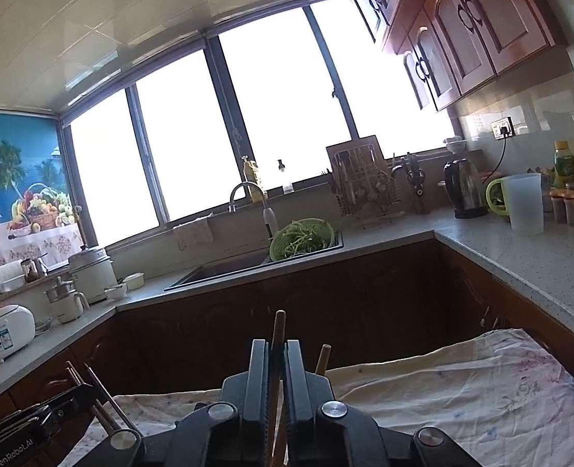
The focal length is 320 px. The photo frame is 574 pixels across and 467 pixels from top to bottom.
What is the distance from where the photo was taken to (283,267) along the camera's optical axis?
3.866 ft

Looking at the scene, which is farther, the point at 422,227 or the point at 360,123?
the point at 360,123

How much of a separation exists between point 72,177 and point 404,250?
2.320 m

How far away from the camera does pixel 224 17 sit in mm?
1718

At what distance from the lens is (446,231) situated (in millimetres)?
978

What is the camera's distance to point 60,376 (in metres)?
0.884

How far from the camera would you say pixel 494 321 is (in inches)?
25.05

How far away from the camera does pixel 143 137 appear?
1.965 metres

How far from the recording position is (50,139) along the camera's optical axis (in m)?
1.847

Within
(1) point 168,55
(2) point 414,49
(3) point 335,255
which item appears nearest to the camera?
(3) point 335,255

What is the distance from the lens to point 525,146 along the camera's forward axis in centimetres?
102.9

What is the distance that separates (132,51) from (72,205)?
121.4cm

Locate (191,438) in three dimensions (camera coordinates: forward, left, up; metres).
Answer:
(0.062, 0.023, -0.048)

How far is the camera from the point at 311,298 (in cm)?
118.5

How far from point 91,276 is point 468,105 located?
2.221 m

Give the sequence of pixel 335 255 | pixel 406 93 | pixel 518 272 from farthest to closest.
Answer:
pixel 406 93 > pixel 335 255 > pixel 518 272

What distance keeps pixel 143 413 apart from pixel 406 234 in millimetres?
1018

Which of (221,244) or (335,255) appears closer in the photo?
(335,255)

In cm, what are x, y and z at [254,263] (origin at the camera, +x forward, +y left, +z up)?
(155.7, 16.1, -14.9)

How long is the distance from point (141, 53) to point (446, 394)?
2.399 m

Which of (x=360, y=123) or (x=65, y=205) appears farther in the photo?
(x=65, y=205)

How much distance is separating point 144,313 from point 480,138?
193.7 centimetres

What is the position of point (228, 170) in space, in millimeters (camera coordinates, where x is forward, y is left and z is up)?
(1934, 363, 396)
